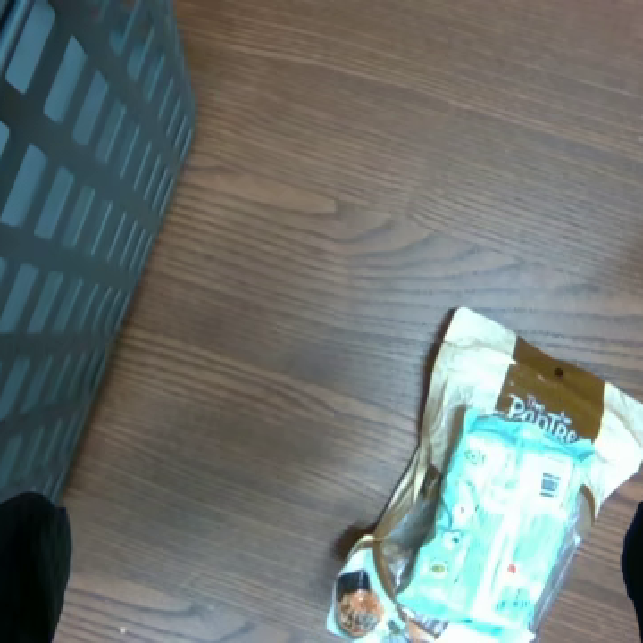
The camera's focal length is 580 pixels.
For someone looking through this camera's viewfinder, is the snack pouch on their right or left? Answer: right
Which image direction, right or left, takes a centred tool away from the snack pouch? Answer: left
